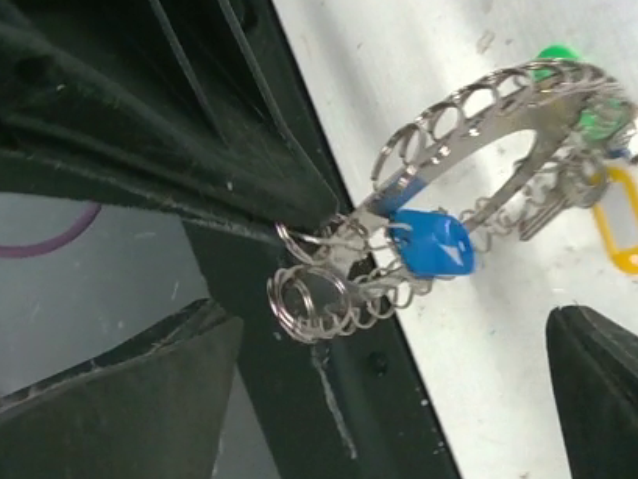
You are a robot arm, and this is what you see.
depth from camera for pixel (0, 286)

64.1 cm

depth from camera for pixel (61, 30)

15.8 cm

depth from camera for pixel (113, 450)

9.3 cm

depth from camera for pixel (489, 189)

32.7 cm

depth from camera for pixel (206, 175)

16.3 cm

depth from camera for pixel (524, 278)

32.3 cm

Less than 13 cm between the lens and pixel (534, 231)? Write 1 for yes and 0 for no.

0

